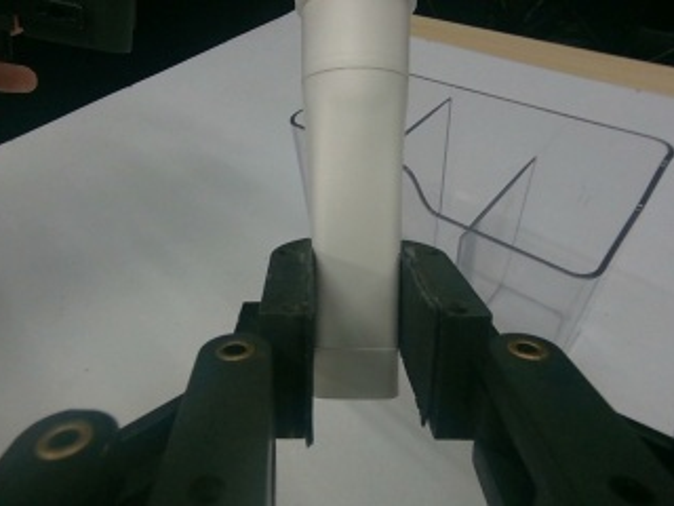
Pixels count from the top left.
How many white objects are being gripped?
Just one.
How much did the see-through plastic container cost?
The photo can't tell me that.
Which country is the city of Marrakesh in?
Marrakesh is in Morocco.
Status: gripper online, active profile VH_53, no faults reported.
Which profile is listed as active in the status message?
VH_53
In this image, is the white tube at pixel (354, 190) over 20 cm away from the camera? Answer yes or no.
no
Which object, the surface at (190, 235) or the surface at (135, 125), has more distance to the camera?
the surface at (135, 125)
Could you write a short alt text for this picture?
A dark two-fingered gripper holds a white tube-like object above a pale surface, near a clear plastic container.
